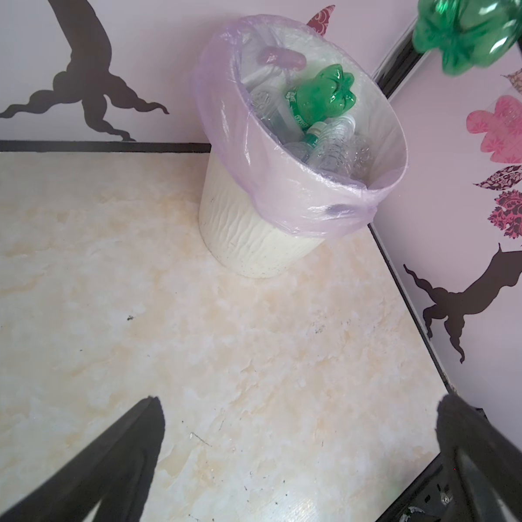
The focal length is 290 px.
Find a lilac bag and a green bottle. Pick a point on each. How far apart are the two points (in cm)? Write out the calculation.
Lilac bag: at (311, 205), depth ≈ 32.2 cm
Green bottle: at (323, 96), depth ≈ 41.0 cm
Gap across the image ≈ 15.6 cm
Depth gap = 41.0 - 32.2 = 8.8 cm
Distance = √(gap across the image² + depth gap²) = √(15.6² + 8.8²) = 17.9 cm
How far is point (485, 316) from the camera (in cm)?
63.7
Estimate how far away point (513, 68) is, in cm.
53.1
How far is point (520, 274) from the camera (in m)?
0.571
